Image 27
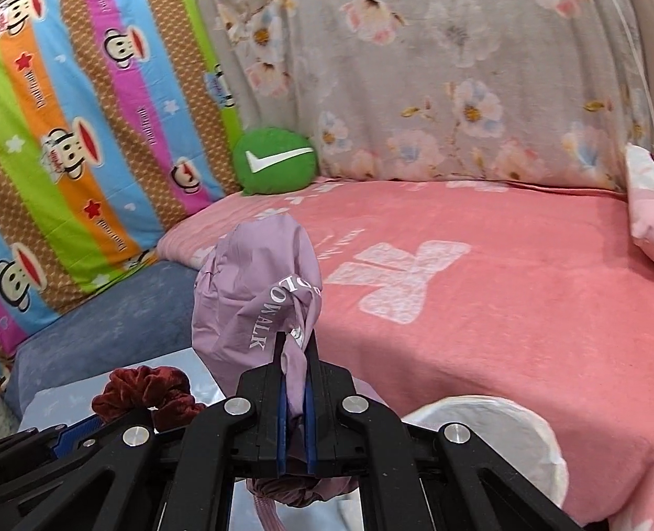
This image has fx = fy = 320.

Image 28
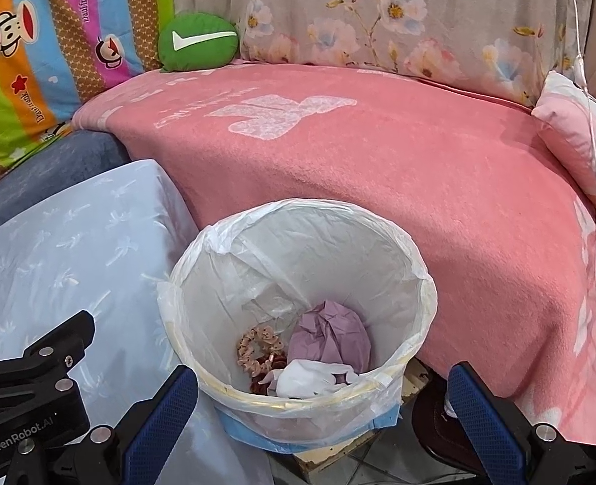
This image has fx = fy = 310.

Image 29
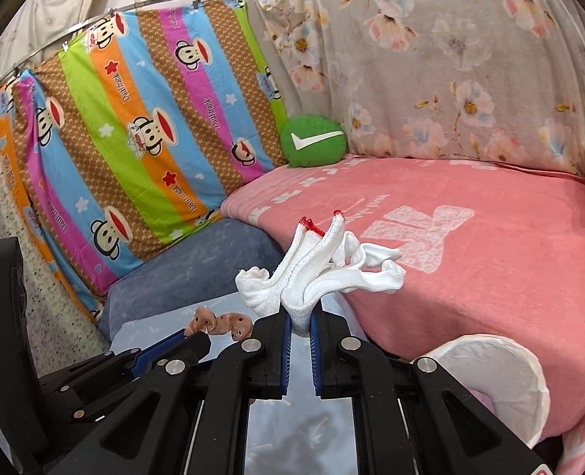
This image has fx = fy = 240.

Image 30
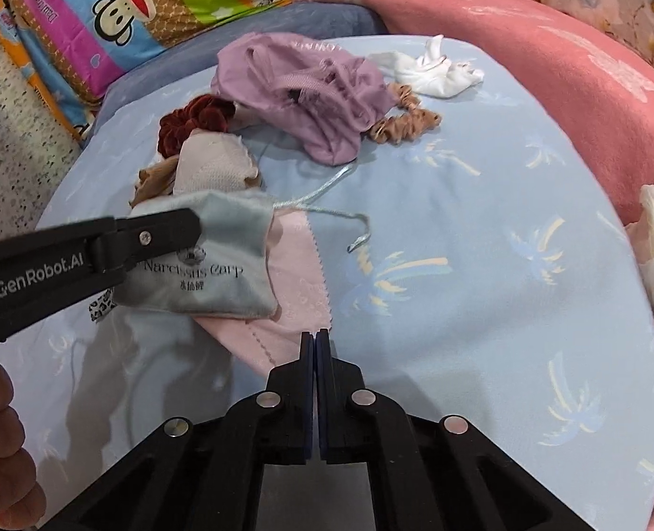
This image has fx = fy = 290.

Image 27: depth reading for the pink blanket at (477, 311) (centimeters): 46.8
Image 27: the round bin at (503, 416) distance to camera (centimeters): 33.8
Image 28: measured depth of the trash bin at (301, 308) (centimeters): 46.0
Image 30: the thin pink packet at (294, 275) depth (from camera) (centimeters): 14.9
